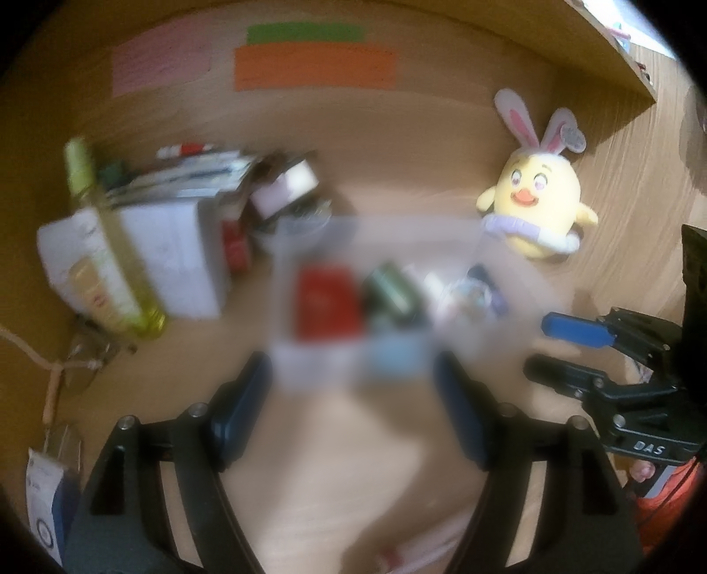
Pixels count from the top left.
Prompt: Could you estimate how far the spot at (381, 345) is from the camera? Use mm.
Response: 171 mm

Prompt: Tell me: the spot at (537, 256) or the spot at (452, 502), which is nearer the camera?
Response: The spot at (452, 502)

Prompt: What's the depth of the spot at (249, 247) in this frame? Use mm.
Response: 308 mm

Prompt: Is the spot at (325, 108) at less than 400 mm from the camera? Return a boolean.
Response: True

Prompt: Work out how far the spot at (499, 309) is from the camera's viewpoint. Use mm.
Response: 277 mm

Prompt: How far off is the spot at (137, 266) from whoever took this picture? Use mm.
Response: 204 mm

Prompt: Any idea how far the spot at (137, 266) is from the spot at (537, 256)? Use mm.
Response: 533 mm

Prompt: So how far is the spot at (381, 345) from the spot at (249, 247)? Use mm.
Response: 215 mm

